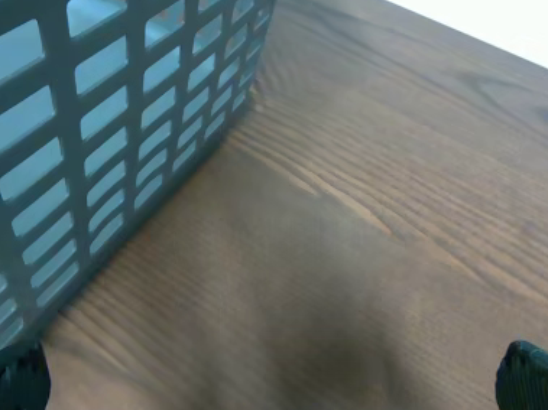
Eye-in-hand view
Query: Which way to the basket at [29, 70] from the tool tip, left or right?
A: right
B: left
Result: B
Query: Vertically, in the tool's frame, how far is it from the tool tip's line to the basket?
A: 4.8 centimetres up
B: 4.8 centimetres down
Result: A
Query: From the fingertips, how far forward (along the gripper axis) is the basket?
A: 6.4 centimetres
B: 13.2 centimetres
C: 27.2 centimetres
Result: A
